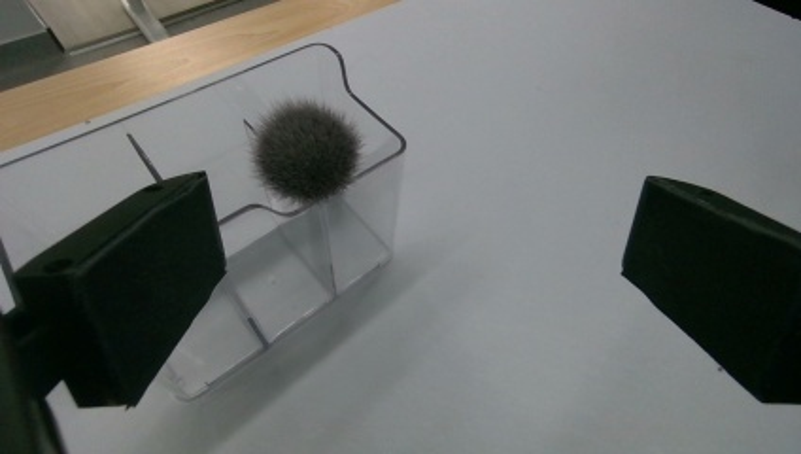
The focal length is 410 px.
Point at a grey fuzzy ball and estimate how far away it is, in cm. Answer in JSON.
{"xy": [308, 148], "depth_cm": 10.1}
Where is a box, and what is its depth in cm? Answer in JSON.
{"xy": [284, 263], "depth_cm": 17.5}
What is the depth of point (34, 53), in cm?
118.3
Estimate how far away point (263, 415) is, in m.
0.184
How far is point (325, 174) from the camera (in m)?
0.102
